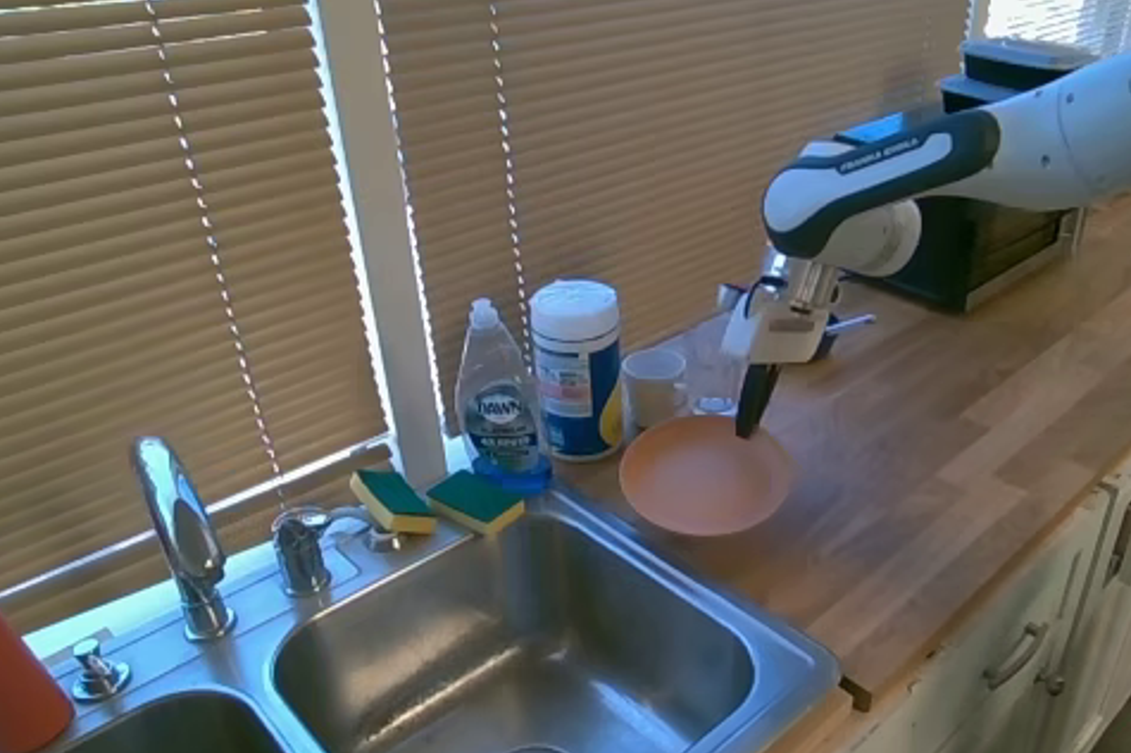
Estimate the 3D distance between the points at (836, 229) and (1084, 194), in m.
0.219
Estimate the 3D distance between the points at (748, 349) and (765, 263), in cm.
11.2
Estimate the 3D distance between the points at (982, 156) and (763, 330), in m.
0.309
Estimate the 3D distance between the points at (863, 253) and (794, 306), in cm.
12.9
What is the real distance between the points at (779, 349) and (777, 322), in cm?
3.8
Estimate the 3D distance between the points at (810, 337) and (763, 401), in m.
0.104
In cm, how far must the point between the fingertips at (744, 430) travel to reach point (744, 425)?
1.2
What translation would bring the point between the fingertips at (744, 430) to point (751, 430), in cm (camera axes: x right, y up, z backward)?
0.7, 0.0, 1.1
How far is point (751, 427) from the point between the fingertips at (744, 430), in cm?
1.5
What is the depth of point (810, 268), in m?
1.051
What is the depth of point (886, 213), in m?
0.957
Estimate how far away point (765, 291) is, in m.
1.040
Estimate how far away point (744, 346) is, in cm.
102.3
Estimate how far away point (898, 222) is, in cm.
96.6
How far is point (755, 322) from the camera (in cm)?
101.9
